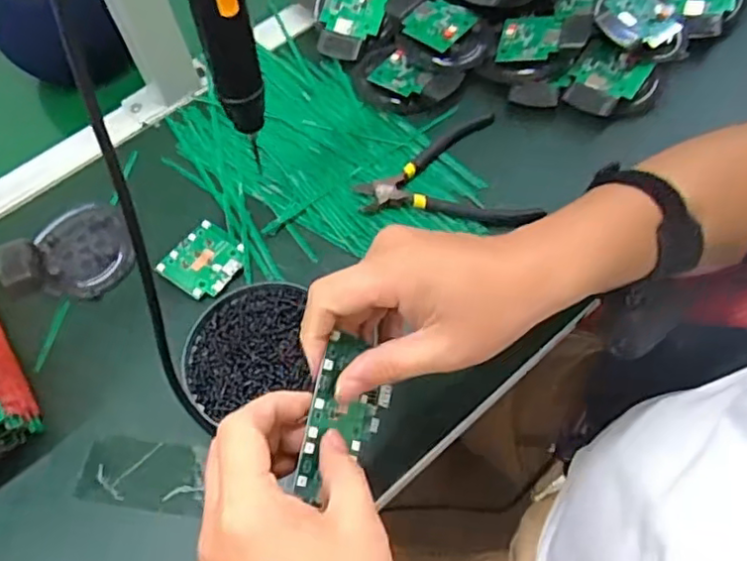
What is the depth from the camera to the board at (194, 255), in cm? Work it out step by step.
Opposite edges: (227, 233), (178, 288)
True size parallel to the image plane: about 5.8 cm
Apparent size = sqrt((227 - 178)^2 + (288 - 233)^2) = 74 px
Focal length: about 630 px
Distance = focal length * true size / apparent size = 630 * 5.8 / 74 = 49.4 cm
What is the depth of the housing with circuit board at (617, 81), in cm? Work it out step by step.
Opposite edges: (573, 63), (654, 104)
True size parallel to the image plane: about 7.7 cm
Apparent size = sqrt((654 - 573)^2 + (104 - 63)^2) = 91 px
Distance = focal length * true size / apparent size = 630 * 7.7 / 91 = 53.3 cm
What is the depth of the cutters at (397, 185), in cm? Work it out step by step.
Opposite edges: (356, 190), (495, 116)
True size parallel to the image plane: about 12.9 cm
Apparent size = sqrt((495 - 356)^2 + (190 - 116)^2) = 157 px
Distance = focal length * true size / apparent size = 630 * 12.9 / 157 = 51.8 cm
